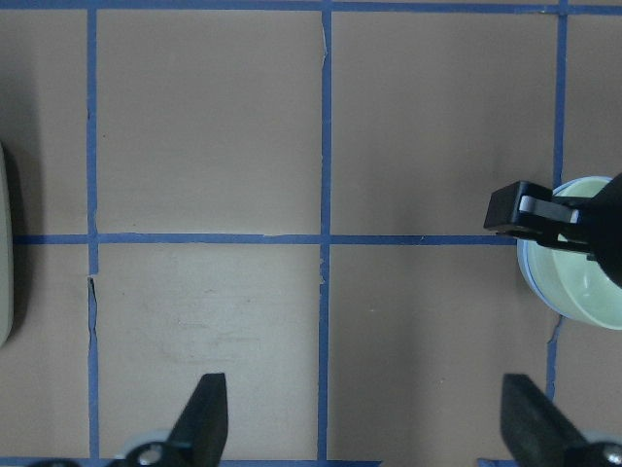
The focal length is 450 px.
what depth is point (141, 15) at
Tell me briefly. The depth of point (141, 15) is 46.1 centimetres.
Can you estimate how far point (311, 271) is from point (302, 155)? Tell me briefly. Going straight from point (302, 155) to point (311, 271) covers 12.2 centimetres.
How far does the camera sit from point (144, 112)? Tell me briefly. The camera depth at point (144, 112) is 46.6 centimetres.
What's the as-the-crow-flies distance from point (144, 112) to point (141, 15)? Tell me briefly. The Euclidean distance from point (144, 112) to point (141, 15) measures 9.9 centimetres.
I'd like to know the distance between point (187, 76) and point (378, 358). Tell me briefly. The distance from point (187, 76) to point (378, 358) is 35.4 centimetres.
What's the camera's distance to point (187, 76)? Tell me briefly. Looking through the camera, point (187, 76) is about 46.4 centimetres away.
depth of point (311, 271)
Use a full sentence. Relative to the camera, point (311, 271) sits at a depth of 47.2 centimetres.
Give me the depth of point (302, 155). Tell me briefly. Measured from the camera, point (302, 155) is 46.6 centimetres away.
